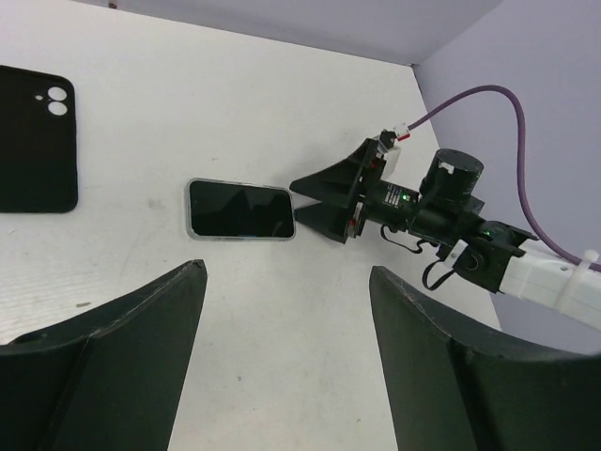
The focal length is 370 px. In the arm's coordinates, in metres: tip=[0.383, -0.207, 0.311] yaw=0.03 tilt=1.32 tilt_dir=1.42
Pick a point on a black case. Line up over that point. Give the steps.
Black case: pixel (38, 146)
Where the gripper would land: (133, 331)
Error right in the image ≈ -0.121 m
Error up in the image ≈ 0.173 m
Image right, in the arm's axes = (cos(yaw), sin(yaw)) = (cos(0.03), sin(0.03)) = (1.000, 0.030)
Image up, in the arm's axes = (-sin(yaw), cos(yaw)) = (-0.030, 1.000)
Move = error right * image right + error up * image up = -0.121 * (1.000, 0.030) + 0.173 * (-0.030, 1.000) = (-0.126, 0.169) m
Goal = tip + move = (0.383, -0.207) + (-0.126, 0.169) = (0.257, -0.038) m
Distance to move = sqrt((-0.126)^2 + 0.169^2) = 0.211 m
Lined up before the move (within 0.02 m)? 0.211 >= 0.02, so no
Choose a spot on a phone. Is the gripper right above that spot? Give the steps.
Phone: pixel (226, 210)
Where the gripper would land: (133, 331)
Error right in the image ≈ 0.087 m
Error up in the image ≈ 0.155 m
Image right, in the arm's axes = (cos(yaw), sin(yaw)) = (cos(0.03), sin(0.03)) = (1.000, 0.030)
Image up, in the arm's axes = (-sin(yaw), cos(yaw)) = (-0.030, 1.000)
Move = error right * image right + error up * image up = 0.087 * (1.000, 0.030) + 0.155 * (-0.030, 1.000) = (0.082, 0.158) m
Goal = tip + move = (0.383, -0.207) + (0.082, 0.158) = (0.465, -0.049) m
Distance to move = sqrt(0.082^2 + 0.158^2) = 0.178 m
Lined up (within 0.02 m)? 0.178 >= 0.02, so no
